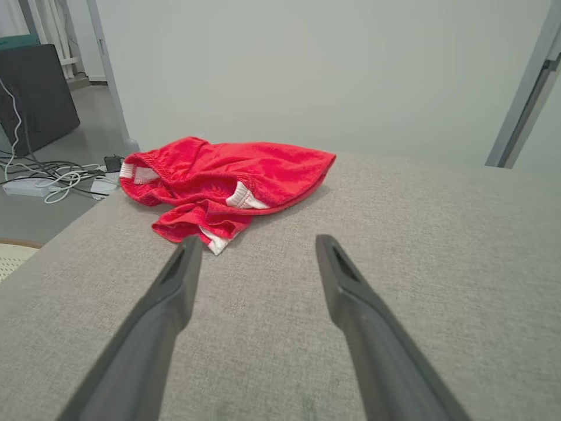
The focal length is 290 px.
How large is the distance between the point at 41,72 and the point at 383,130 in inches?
66.10

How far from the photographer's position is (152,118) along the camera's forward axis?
813 millimetres

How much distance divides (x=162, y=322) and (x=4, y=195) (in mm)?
1519

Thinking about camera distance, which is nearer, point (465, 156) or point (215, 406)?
point (215, 406)

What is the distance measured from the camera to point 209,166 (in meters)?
0.300

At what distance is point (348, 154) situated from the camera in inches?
17.81

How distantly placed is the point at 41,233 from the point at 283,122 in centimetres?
88.9

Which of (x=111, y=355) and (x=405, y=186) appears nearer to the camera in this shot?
(x=111, y=355)

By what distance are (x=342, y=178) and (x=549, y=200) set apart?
229 millimetres

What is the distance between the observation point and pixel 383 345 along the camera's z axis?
64 millimetres

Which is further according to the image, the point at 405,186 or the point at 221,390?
the point at 405,186

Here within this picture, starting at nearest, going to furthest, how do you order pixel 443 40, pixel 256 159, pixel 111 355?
pixel 111 355
pixel 256 159
pixel 443 40

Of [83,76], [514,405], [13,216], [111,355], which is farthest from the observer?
[83,76]

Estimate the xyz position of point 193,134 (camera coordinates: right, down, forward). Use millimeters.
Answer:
(-250, -216, 813)

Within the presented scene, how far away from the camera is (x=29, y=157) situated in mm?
1331

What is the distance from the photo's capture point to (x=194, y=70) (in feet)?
2.347

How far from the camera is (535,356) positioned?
17.3 centimetres

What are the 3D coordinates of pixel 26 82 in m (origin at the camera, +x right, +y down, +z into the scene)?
(-1.220, -0.622, 1.287)

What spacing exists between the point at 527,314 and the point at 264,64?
667 mm

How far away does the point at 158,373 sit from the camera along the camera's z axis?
0.064m

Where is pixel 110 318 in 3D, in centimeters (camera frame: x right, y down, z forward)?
(-12.3, 7.8, 19.5)

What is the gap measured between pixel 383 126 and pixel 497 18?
0.908ft

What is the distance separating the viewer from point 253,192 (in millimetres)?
260
